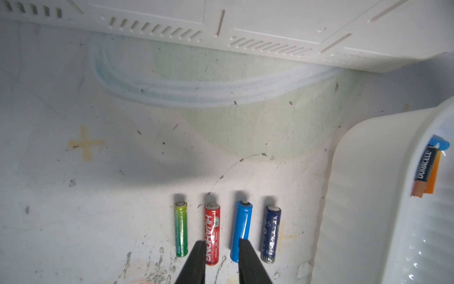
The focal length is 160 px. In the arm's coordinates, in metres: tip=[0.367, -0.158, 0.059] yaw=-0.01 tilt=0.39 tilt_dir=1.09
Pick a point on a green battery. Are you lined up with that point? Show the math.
Green battery: pixel (180, 206)
Spot straight below the gripper: (214, 210)
Gap right in the picture ≈ -0.027 m
Gap up in the picture ≈ 0.004 m
Picture right, in the arm's axes = (cos(yaw), sin(yaw)) = (cos(-0.01), sin(-0.01)) = (1.000, -0.010)
Picture up, in the arm's axes = (-sin(yaw), cos(yaw)) = (0.010, 1.000)
Move = gap right · picture right + gap up · picture up = -0.027 · (1.000, -0.010) + 0.004 · (0.010, 1.000) = (-0.027, 0.004) m
Target = tip + move = (0.367, -0.158) + (-0.027, 0.004) = (0.340, -0.154) m
Distance to move = √((-0.027)² + 0.004²) = 0.027 m
Lined up (within 0.02 m)? 0.027 ≥ 0.02, so no
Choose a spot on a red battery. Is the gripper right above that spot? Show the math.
Red battery: pixel (211, 207)
Spot straight below the gripper: (214, 210)
Gap right in the picture ≈ -0.002 m
Gap up in the picture ≈ 0.002 m
Picture right, in the arm's axes = (cos(yaw), sin(yaw)) = (cos(-0.01), sin(-0.01)) = (1.000, -0.010)
Picture up, in the arm's axes = (-sin(yaw), cos(yaw)) = (0.010, 1.000)
Move = gap right · picture right + gap up · picture up = -0.002 · (1.000, -0.010) + 0.002 · (0.010, 1.000) = (-0.002, 0.002) m
Target = tip + move = (0.367, -0.158) + (-0.002, 0.002) = (0.365, -0.156) m
Distance to move = √((-0.002)² + 0.002²) = 0.003 m
Lined up (within 0.02 m)? 0.003 < 0.02, so yes
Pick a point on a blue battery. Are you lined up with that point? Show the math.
Blue battery: pixel (243, 205)
Spot straight below the gripper: (214, 210)
Gap right in the picture ≈ 0.025 m
Gap up in the picture ≈ 0.001 m
Picture right, in the arm's axes = (cos(yaw), sin(yaw)) = (cos(-0.01), sin(-0.01)) = (1.000, -0.010)
Picture up, in the arm's axes = (-sin(yaw), cos(yaw)) = (0.010, 1.000)
Move = gap right · picture right + gap up · picture up = 0.025 · (1.000, -0.010) + 0.001 · (0.010, 1.000) = (0.025, 0.001) m
Target = tip + move = (0.367, -0.158) + (0.025, 0.001) = (0.392, -0.157) m
Distance to move = √(0.025² + 0.001²) = 0.025 m
Lined up (within 0.02 m)? 0.025 ≥ 0.02, so no
